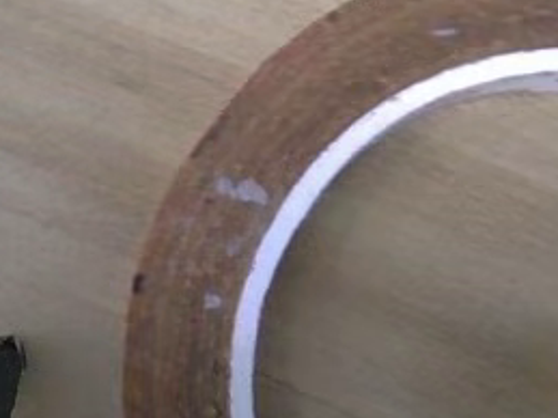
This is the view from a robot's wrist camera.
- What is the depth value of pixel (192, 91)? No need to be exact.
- Approximately 11 centimeters.
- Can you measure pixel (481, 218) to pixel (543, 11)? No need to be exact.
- Around 3 centimeters, point to point.
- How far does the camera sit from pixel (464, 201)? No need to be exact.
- Close to 11 centimeters.
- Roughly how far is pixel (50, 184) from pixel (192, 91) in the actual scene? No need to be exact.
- I get 2 centimeters.
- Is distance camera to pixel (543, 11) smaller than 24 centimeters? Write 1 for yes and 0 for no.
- 1
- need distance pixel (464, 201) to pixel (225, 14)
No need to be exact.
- roughly 4 centimeters
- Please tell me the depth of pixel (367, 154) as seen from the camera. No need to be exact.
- Looks like 11 centimeters.
